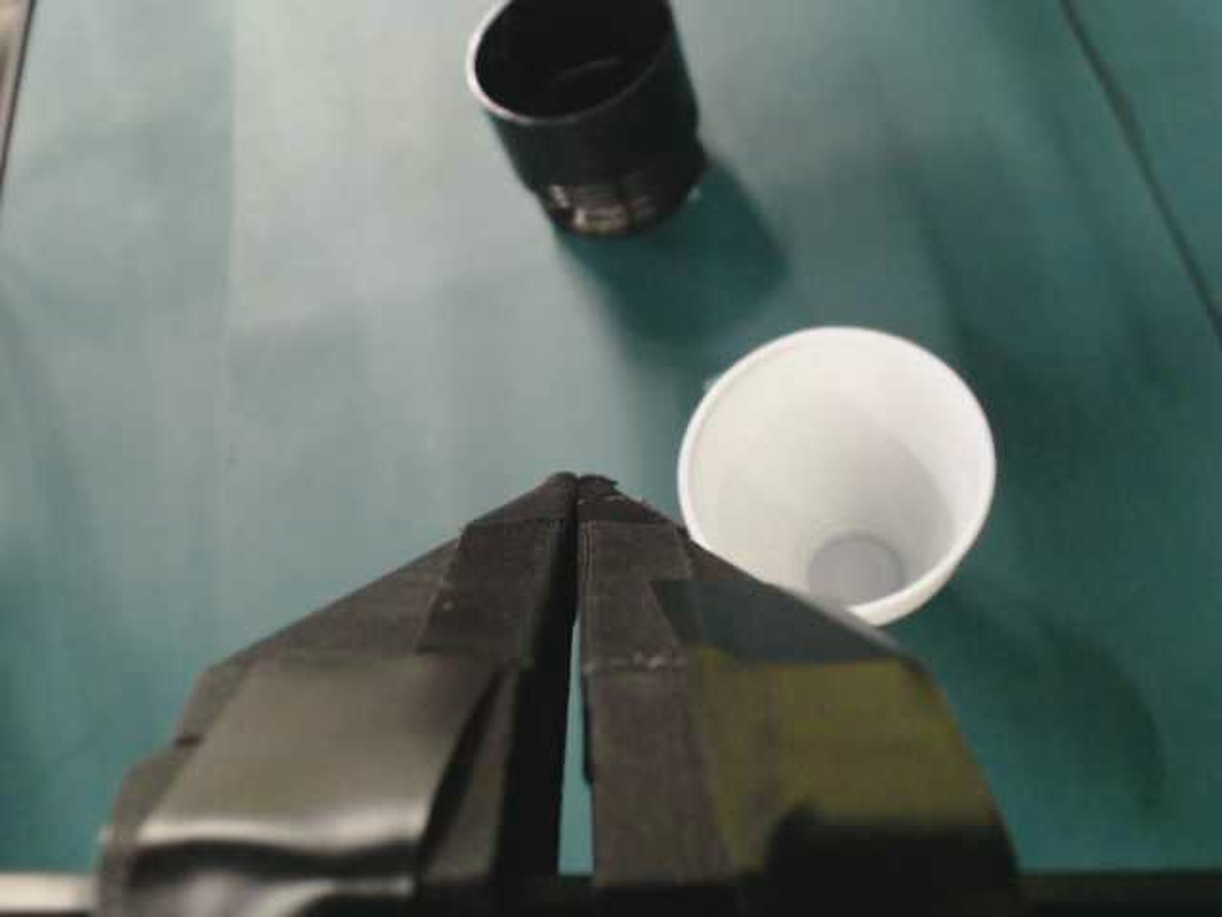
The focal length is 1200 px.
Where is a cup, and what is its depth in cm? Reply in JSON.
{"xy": [837, 463], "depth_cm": 35.3}
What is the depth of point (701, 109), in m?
0.450
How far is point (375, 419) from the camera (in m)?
0.427
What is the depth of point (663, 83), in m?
0.373
